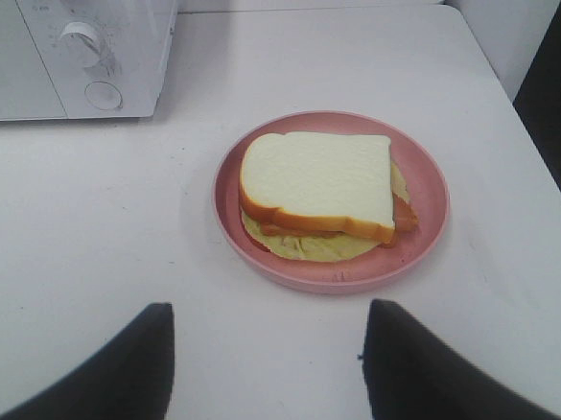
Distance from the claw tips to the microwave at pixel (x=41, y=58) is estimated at 0.441 m.
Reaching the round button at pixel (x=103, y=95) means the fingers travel 0.162 m to the left, 0.008 m up and 0.409 m forward.
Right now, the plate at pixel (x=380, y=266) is 0.302 m from the gripper tips.
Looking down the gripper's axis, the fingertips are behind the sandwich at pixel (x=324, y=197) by 0.272 m.
